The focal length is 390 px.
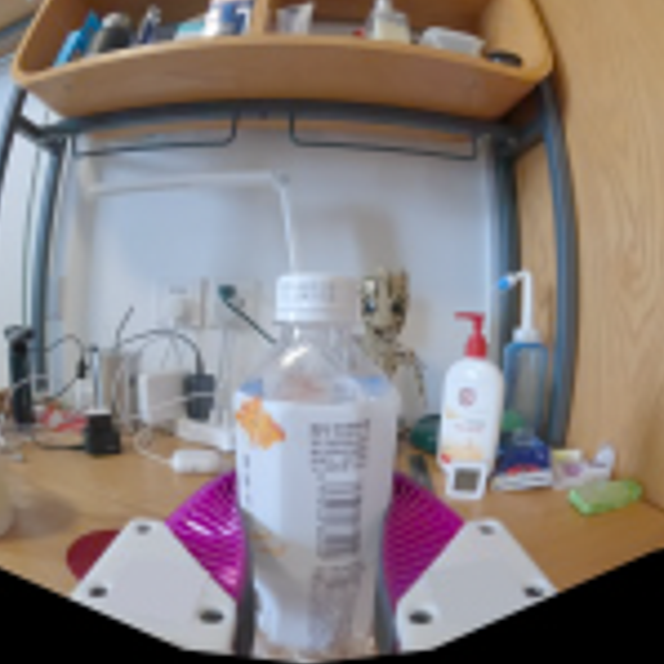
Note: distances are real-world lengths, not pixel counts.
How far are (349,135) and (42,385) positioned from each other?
0.727 metres

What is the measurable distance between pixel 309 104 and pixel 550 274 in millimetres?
437

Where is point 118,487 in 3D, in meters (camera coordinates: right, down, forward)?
(-0.224, 0.170, 0.345)

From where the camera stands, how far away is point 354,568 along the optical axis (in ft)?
0.354

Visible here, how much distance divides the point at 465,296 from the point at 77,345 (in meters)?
0.710

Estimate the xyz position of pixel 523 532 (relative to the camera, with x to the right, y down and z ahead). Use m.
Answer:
(0.178, 0.186, 0.290)

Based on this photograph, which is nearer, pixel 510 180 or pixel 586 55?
pixel 586 55

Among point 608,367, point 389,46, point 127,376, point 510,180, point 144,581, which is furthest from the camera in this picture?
point 510,180

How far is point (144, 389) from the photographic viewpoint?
1.604 ft

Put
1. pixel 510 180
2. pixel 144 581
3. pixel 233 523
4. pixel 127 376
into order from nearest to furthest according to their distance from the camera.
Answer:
pixel 144 581, pixel 233 523, pixel 127 376, pixel 510 180

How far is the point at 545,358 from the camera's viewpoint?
1.626ft

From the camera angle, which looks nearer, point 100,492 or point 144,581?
point 144,581

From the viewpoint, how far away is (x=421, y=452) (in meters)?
0.532

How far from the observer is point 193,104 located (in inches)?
19.06

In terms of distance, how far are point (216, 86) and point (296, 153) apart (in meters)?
0.201

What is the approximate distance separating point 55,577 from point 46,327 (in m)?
0.575

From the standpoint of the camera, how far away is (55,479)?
324 mm

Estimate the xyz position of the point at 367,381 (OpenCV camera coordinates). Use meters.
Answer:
(0.010, 0.014, 0.112)

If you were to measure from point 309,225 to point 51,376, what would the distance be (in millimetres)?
569

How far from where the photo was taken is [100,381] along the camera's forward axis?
48.2 centimetres

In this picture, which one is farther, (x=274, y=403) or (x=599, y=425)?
(x=599, y=425)

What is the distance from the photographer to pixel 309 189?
0.627 metres

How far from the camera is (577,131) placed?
0.407 meters
